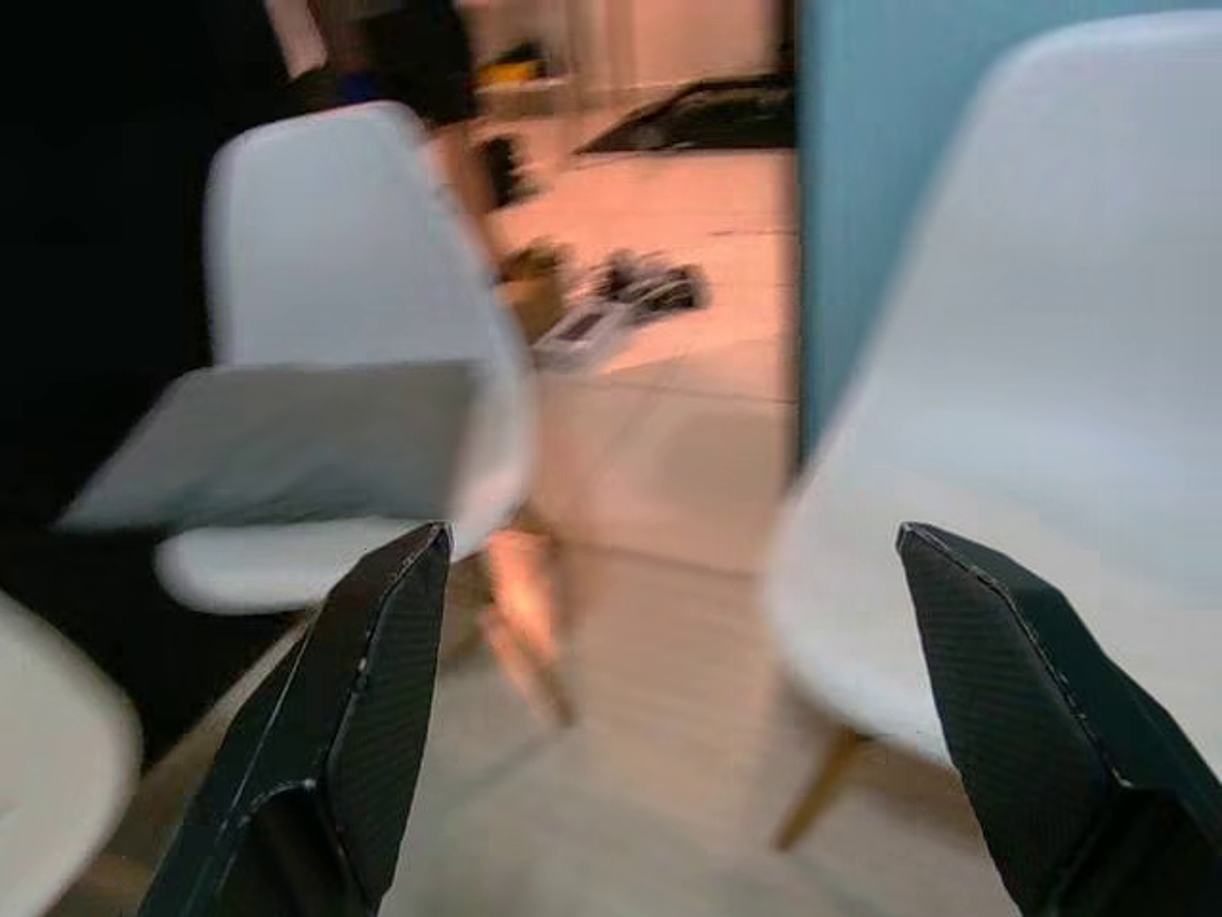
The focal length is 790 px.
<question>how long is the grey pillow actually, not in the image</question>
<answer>Around 382 mm, longest side.</answer>
